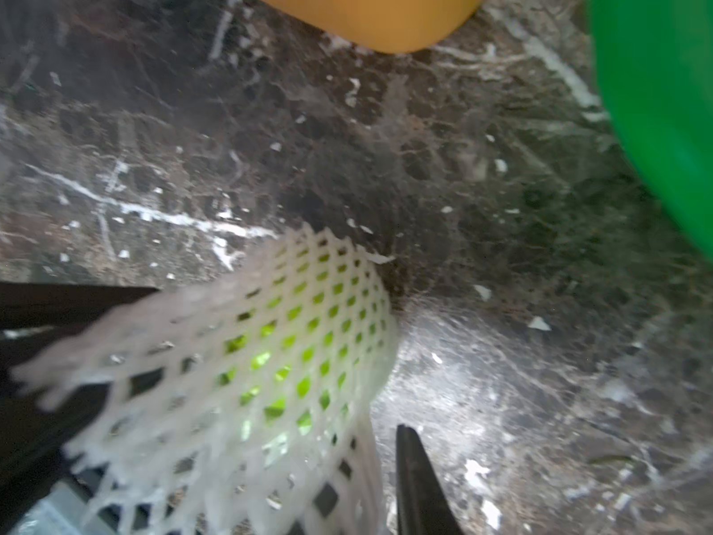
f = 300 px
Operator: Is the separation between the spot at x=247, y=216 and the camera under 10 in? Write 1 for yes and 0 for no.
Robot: 1
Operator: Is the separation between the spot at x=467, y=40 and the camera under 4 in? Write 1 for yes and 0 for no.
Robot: 0
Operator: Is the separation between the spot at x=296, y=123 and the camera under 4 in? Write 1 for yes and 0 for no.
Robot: 0
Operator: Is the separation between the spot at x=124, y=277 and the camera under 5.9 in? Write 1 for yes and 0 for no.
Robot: 0
